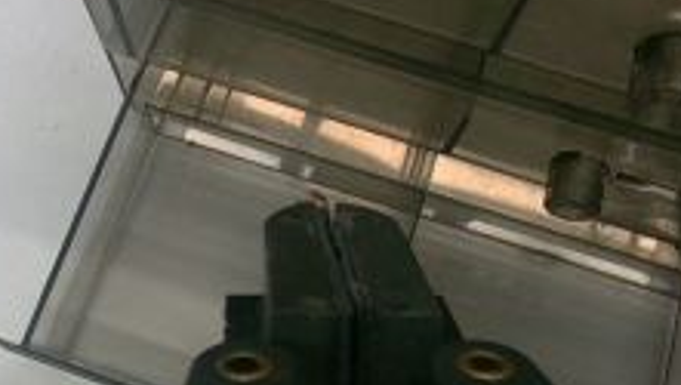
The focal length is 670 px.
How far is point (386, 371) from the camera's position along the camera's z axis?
0.078 m

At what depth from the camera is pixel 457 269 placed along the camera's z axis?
0.177m

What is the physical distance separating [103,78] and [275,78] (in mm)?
73

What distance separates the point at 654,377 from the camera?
6.78 inches

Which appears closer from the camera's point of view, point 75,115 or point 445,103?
point 445,103

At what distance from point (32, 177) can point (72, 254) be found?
0.026 meters

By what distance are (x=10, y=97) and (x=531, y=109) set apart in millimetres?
142

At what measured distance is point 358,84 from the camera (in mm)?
133

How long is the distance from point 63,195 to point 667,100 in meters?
0.143

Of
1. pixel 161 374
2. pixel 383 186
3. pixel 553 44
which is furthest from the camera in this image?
pixel 383 186

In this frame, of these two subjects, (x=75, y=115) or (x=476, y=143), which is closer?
(x=476, y=143)

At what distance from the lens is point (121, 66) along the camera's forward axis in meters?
0.160

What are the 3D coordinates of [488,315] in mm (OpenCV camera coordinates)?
(37, 31, 174)

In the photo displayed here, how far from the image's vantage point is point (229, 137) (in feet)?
0.600

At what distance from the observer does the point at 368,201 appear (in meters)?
0.181

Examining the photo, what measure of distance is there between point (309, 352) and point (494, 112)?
0.067 meters

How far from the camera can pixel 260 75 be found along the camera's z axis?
0.142m

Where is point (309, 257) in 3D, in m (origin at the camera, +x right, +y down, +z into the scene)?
(-0.004, 0.009, 0.090)

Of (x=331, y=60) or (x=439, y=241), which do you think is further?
(x=439, y=241)

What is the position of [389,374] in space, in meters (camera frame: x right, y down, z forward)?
(0.006, 0.021, 0.078)

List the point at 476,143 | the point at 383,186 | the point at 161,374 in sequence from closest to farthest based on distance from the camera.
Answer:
1. the point at 476,143
2. the point at 161,374
3. the point at 383,186

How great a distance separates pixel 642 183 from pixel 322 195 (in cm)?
7.7

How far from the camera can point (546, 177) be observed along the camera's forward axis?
0.142m
